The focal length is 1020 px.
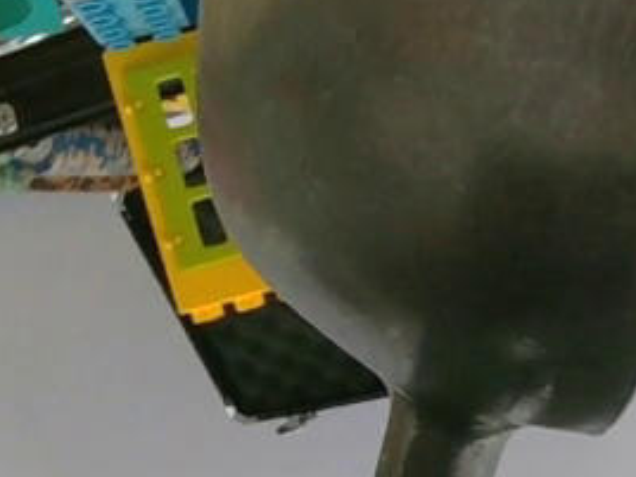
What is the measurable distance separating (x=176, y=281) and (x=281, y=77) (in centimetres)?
29.6

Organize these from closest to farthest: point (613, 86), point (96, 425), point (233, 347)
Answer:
point (613, 86), point (233, 347), point (96, 425)

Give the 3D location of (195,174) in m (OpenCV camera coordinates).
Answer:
(-0.042, -0.022, 0.386)

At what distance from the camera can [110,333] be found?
932mm

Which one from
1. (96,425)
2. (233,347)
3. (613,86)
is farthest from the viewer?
(96,425)

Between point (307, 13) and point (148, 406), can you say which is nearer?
point (307, 13)

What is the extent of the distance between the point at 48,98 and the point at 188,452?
50.4cm

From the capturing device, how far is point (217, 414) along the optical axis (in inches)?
37.14

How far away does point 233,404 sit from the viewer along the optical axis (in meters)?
0.790

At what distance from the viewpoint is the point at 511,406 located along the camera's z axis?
9.4 centimetres

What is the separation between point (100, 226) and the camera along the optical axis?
941 millimetres

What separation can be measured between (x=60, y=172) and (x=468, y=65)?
0.524 m

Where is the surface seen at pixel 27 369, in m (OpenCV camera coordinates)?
(-0.241, 0.113, 0.914)

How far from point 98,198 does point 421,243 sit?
878 mm

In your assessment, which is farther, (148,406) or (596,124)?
(148,406)

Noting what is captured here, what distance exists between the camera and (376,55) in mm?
86

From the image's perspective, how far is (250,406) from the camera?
787mm

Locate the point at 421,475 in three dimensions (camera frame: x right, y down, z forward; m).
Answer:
(0.010, 0.023, 0.097)

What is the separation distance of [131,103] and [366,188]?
0.307 metres

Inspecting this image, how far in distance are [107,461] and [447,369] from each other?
0.869 meters

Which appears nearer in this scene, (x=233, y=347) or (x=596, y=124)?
(x=596, y=124)

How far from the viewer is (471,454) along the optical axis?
0.098 m

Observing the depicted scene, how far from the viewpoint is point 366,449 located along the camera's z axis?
38.22 inches
